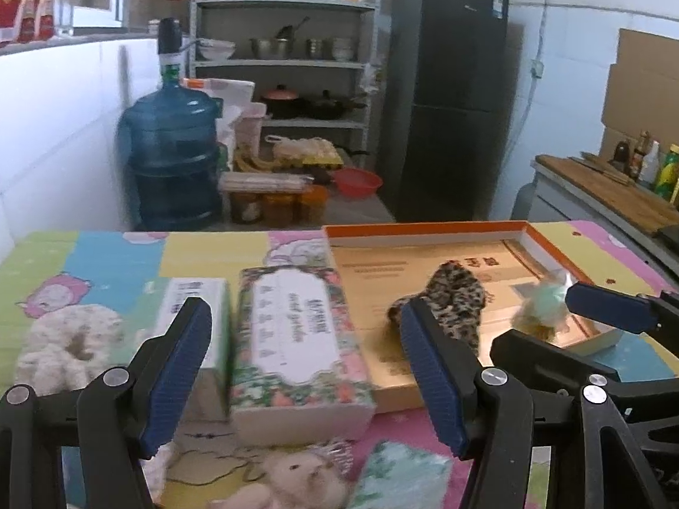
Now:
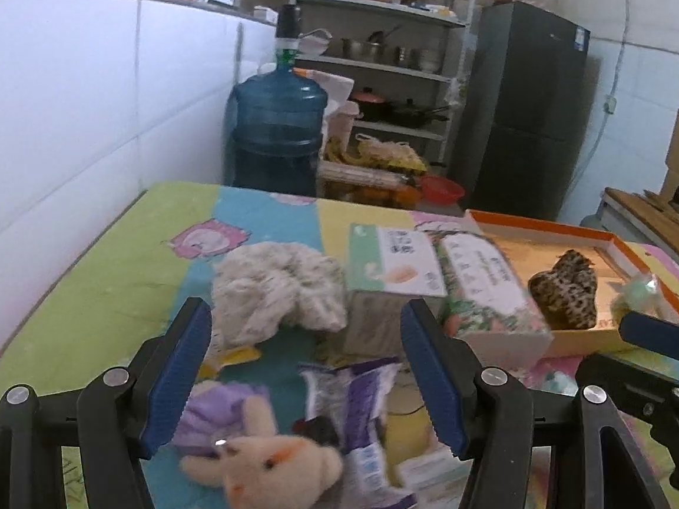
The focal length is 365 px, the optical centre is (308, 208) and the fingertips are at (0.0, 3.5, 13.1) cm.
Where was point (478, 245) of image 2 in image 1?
[299, 283]
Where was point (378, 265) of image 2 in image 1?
[148, 332]
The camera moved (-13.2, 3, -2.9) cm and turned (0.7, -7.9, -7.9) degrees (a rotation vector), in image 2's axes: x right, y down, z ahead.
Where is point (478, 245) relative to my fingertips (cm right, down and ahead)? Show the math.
Same point in image 1: (299, 283)
Lens distortion: too large to triangulate
Depth ≈ 30.6 cm
Right of the camera ≈ 15.5 cm
Down from the camera ≈ 3.3 cm
Offset = (right, down, depth) - fingertips = (15.5, 3.3, 30.6) - (0.0, 3.5, 13.1) = (15.5, -0.2, 17.5) cm
If I closed now, would that point be between the fingertips? no
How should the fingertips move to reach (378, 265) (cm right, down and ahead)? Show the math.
Same point in image 1: (148, 332)
Lens distortion: too large to triangulate
Depth ≈ 25.1 cm
Right of the camera = (x - centre x) × depth / focal length = (378 - 308) × 25.1 / 365 = 4.8 cm
Down from the camera = (y - centre y) × depth / focal length = (265 - 208) × 25.1 / 365 = 3.9 cm
Offset = (right, down, depth) - fingertips = (4.8, 3.9, 25.1) - (0.0, 3.5, 13.1) = (4.8, 0.4, 12.0) cm
If I closed now, would that point be between the fingertips? no
